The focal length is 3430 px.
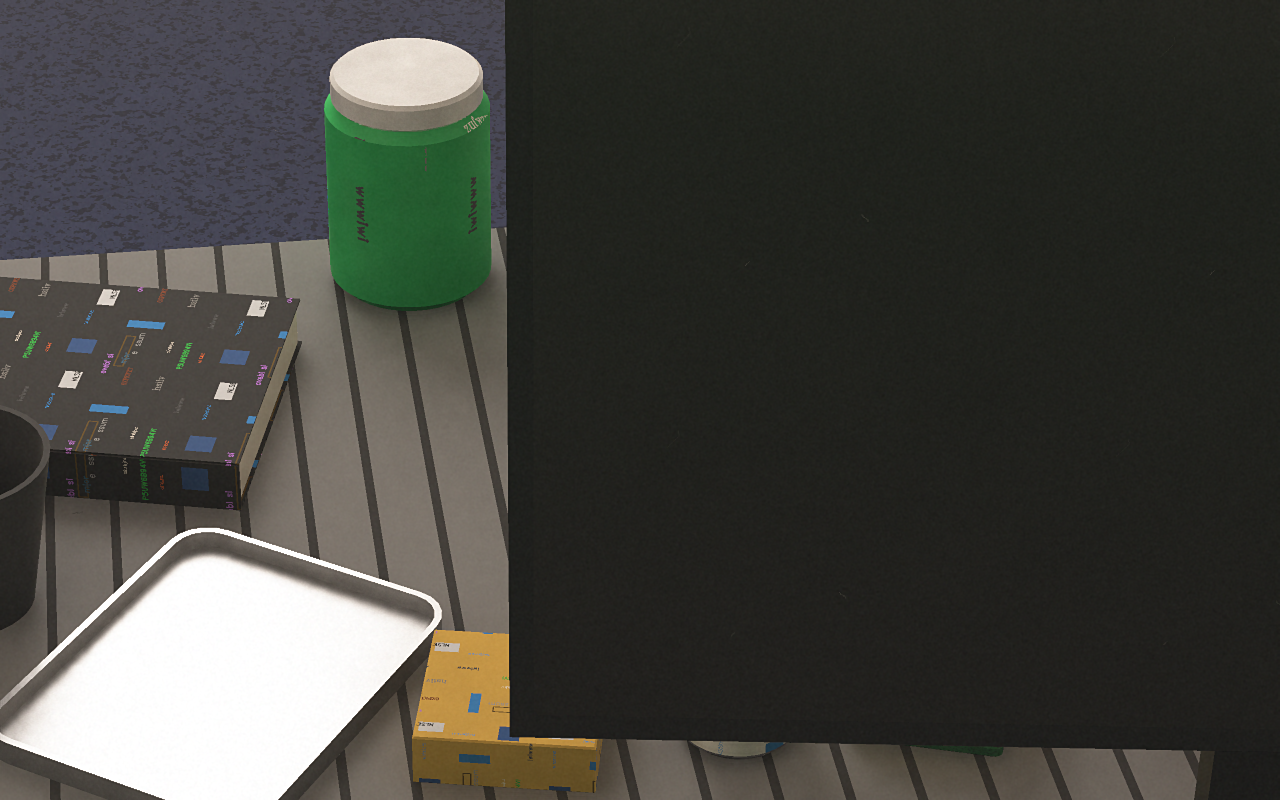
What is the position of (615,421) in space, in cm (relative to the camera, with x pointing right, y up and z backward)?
(-0.9, -0.7, -119.4)

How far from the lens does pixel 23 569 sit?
5.068 ft

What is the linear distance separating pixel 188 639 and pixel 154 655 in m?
0.02

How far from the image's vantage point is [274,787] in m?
1.46

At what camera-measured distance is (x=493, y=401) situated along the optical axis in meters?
1.72

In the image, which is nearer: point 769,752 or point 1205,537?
point 1205,537

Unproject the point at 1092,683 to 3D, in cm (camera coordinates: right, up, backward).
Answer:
(16.5, -10.4, -125.5)

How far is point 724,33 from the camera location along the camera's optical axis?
1.11 m

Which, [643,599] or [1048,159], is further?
[643,599]

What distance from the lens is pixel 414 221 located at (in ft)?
5.75

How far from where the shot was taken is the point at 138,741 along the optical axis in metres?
1.49

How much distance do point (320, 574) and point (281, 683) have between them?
78 mm

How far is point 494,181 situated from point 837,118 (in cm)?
208.5

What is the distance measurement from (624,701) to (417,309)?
55.9 centimetres

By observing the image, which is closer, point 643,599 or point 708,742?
point 643,599

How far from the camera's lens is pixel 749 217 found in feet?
3.77

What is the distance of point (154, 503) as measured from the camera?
164.0 centimetres
